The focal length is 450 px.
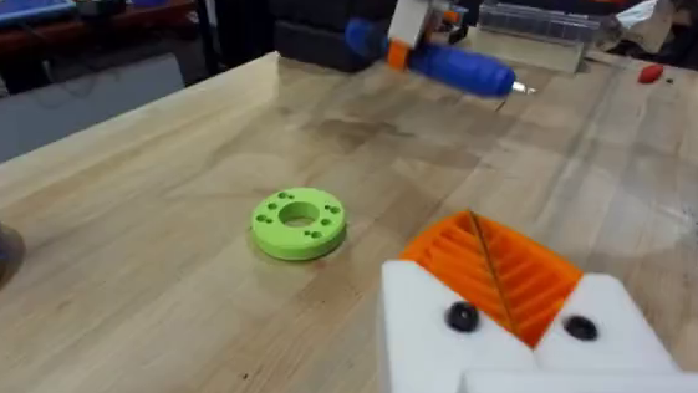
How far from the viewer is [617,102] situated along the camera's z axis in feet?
2.211

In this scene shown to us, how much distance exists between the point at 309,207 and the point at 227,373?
0.579 feet

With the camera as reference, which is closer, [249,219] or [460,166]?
[249,219]

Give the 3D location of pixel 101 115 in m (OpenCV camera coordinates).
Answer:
(-0.780, -0.256, 1.460)

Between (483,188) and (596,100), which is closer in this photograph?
(483,188)

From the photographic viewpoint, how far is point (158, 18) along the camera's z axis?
56.23 inches

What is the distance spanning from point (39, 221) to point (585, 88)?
2.473 feet

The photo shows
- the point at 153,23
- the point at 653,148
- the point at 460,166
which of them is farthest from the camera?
the point at 153,23

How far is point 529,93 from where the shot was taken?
2.275ft

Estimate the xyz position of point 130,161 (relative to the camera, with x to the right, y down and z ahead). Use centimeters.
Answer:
(-25.5, -4.1, 53.8)

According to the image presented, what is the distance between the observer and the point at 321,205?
1.430 feet

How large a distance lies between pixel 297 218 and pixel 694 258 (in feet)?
1.230

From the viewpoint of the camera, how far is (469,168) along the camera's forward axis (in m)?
0.528

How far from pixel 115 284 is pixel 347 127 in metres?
0.341

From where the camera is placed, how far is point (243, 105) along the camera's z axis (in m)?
0.659

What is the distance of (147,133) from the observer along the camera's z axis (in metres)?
0.590

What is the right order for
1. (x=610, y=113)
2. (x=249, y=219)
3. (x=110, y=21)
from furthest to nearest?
(x=110, y=21)
(x=610, y=113)
(x=249, y=219)

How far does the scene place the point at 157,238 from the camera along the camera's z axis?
429mm

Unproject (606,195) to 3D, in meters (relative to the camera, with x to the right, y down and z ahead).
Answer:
(0.281, -0.001, 0.486)

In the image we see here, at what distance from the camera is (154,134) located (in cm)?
59.0

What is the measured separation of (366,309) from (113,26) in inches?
52.82

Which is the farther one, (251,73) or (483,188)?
(251,73)

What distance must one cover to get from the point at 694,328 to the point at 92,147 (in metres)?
0.645
